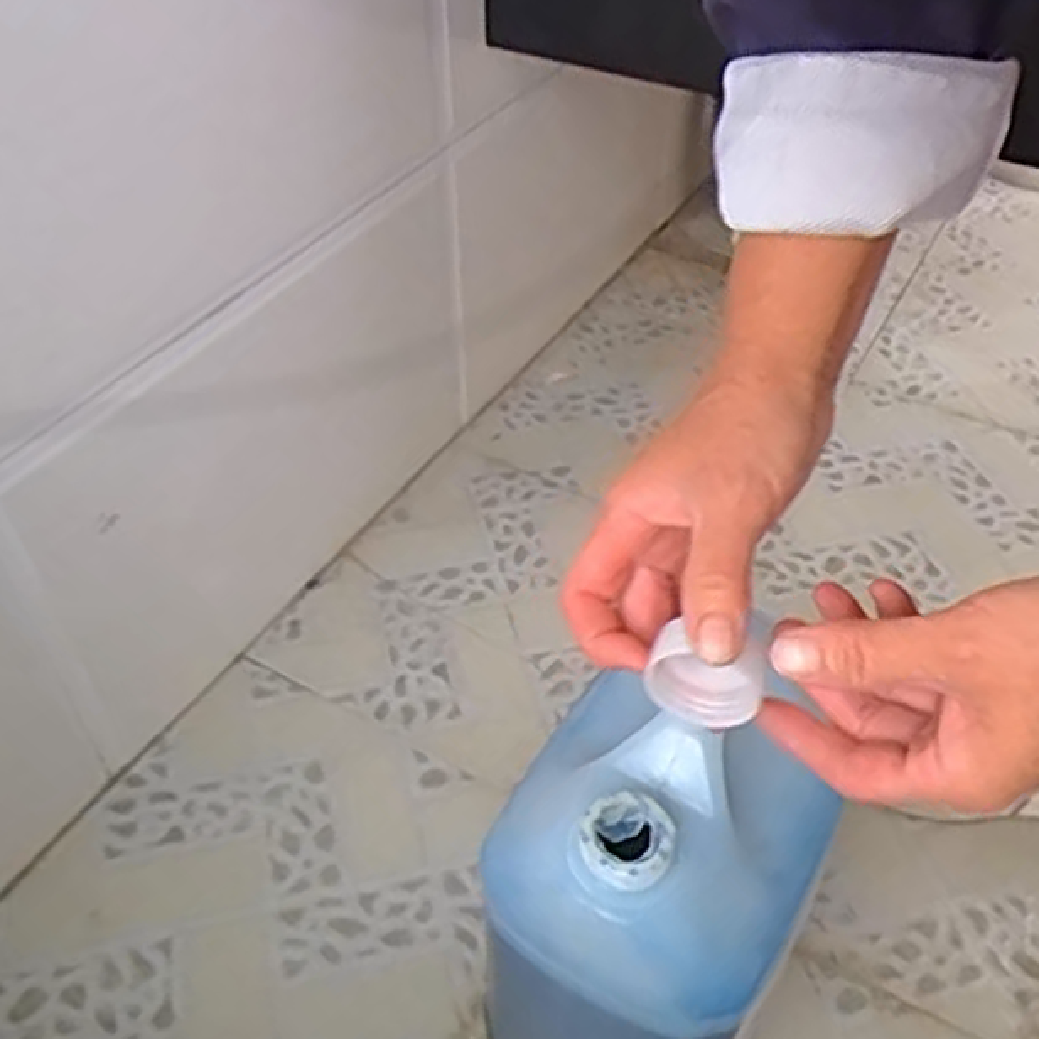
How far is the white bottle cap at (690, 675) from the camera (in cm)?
37.5
